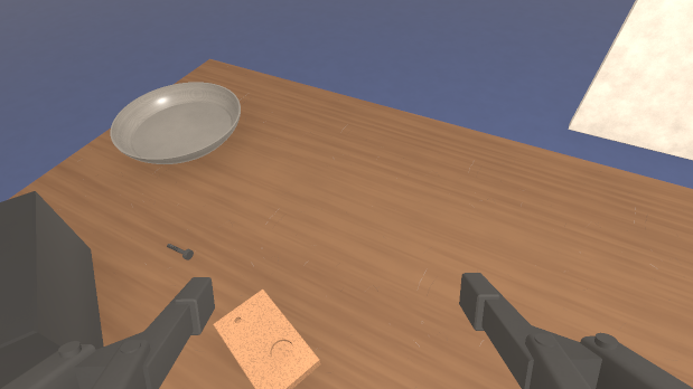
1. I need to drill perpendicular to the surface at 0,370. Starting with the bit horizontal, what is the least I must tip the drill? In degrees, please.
0 deg
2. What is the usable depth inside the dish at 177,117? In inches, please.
0.8 inches
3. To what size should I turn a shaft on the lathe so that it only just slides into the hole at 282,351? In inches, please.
0.7 inches
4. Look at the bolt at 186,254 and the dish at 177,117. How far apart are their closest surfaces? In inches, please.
3.9 inches
